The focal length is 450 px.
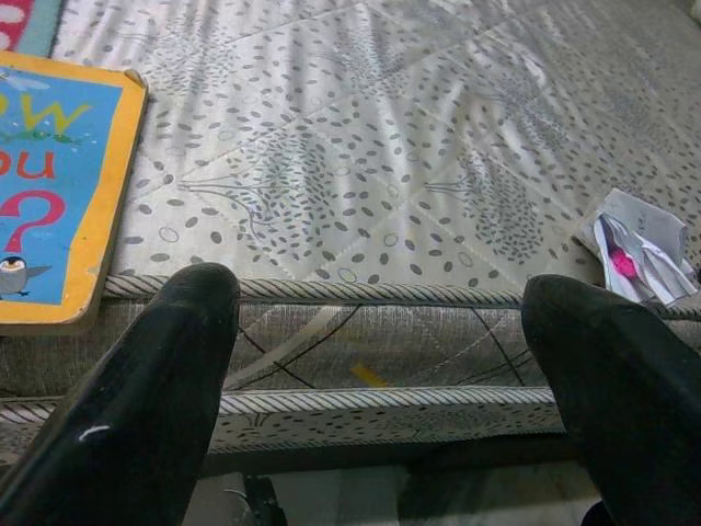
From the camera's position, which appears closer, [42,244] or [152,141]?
[42,244]

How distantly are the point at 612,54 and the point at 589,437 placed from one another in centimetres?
65.1

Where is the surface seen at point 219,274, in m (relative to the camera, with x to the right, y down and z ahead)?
(-0.028, 0.002, 0.093)

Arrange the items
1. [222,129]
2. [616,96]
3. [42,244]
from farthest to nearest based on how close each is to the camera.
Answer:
[616,96], [222,129], [42,244]

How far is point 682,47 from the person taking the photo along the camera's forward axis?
0.694m

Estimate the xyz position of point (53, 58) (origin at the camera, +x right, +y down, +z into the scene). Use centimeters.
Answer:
(-19.6, -13.2, 28.8)

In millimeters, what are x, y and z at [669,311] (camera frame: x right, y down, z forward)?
(219, 34, 311)

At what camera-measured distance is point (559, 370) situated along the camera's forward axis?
87mm

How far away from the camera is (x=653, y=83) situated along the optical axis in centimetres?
56.0

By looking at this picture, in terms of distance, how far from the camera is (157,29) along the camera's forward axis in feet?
1.098

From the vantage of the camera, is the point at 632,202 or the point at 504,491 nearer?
the point at 632,202

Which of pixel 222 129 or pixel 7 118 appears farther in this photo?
pixel 222 129

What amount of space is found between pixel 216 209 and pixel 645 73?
59.0cm

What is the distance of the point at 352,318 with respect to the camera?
0.791 ft

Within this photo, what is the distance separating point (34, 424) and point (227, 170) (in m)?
0.168

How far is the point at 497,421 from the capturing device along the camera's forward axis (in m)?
0.347

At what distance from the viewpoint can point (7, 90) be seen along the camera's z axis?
0.249m

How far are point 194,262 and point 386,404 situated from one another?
0.464 feet

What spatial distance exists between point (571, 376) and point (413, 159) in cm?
26.2

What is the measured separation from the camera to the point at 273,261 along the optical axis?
24.0 centimetres

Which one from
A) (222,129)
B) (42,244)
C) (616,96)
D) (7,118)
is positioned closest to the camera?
(42,244)

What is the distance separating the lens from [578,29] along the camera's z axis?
1.944 feet

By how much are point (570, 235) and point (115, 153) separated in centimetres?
30.4
